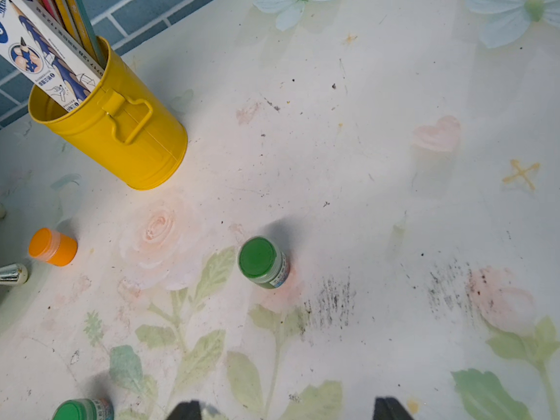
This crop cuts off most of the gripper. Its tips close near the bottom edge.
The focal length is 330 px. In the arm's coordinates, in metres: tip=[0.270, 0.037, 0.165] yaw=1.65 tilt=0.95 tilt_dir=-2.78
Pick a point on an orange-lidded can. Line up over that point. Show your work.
Orange-lidded can: at (51, 248)
Going straight down, the gripper lands at: (362, 401)
Gap right in the picture ≈ -0.315 m
Gap up in the picture ≈ 0.134 m
Picture right, in the arm's axes = (cos(yaw), sin(yaw)) = (cos(1.65), sin(1.65)) = (-0.079, 0.997)
Picture up, in the arm's axes = (-sin(yaw), cos(yaw)) = (-0.997, -0.079)
Move = gap right × picture right + gap up × picture up = -0.315 × (-0.079, 0.997) + 0.134 × (-0.997, -0.079) = (-0.109, -0.325) m
Goal = tip + move = (0.270, 0.037) + (-0.109, -0.325) = (0.161, -0.288) m
Length of the move = √((-0.109)² + (-0.325)²) = 0.343 m
Lined up before the move (within 0.02 m)? 0.343 ≥ 0.02, so no
